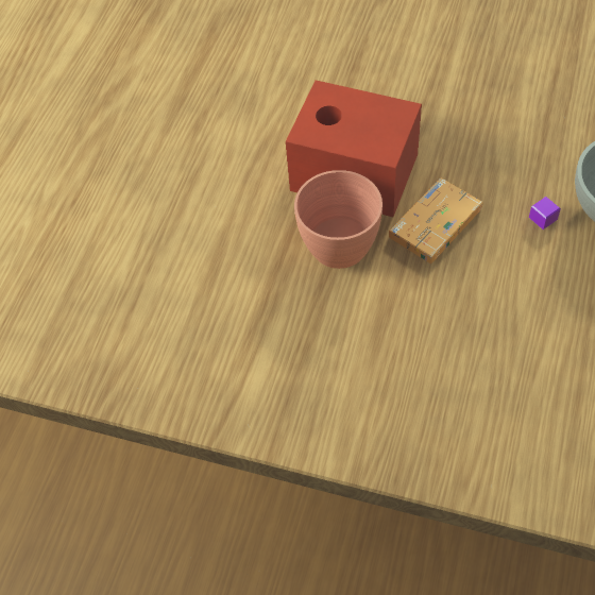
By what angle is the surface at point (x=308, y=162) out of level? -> 90 deg.
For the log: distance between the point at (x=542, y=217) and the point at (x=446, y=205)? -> 8.6 cm.
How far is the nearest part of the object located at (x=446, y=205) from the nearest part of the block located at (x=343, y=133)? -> 1.1 cm.
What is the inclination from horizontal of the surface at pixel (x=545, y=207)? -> 1 deg.
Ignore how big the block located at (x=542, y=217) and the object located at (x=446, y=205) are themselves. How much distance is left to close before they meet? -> 4.3 cm.
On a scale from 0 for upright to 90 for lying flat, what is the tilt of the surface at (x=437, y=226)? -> 90 deg.
